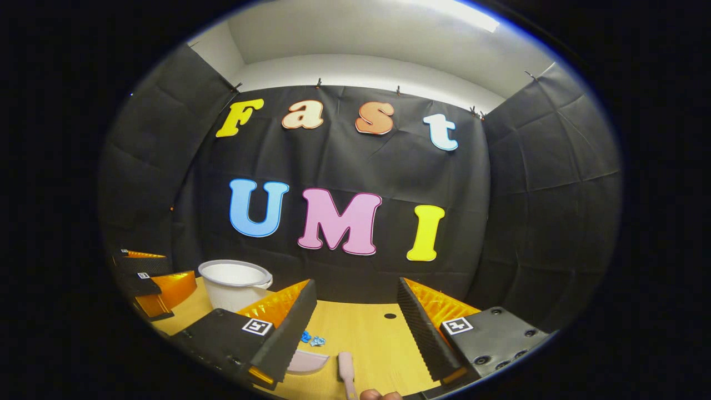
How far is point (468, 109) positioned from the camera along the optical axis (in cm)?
101.6

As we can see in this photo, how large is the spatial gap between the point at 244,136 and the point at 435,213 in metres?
1.119

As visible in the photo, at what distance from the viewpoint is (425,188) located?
0.820 metres

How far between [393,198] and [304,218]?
0.413 meters

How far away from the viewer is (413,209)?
0.799 metres

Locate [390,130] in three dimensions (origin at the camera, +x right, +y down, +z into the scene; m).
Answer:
(0.180, -0.451, 0.866)

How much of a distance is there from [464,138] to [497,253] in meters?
0.808

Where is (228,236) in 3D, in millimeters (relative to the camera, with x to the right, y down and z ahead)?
(-645, 183, 711)

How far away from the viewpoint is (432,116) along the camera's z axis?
0.921 m

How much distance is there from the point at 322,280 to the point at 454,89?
186.9 cm

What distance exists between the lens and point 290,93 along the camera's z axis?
33.95 inches

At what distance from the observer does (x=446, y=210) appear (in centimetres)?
81.3

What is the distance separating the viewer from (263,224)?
73.5 centimetres

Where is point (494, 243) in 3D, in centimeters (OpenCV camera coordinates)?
(73.4, 23.7, 71.3)

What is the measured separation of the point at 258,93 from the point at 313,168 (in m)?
0.814

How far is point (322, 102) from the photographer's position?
0.868m

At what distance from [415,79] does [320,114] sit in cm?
91.3

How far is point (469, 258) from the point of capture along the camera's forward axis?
0.773m
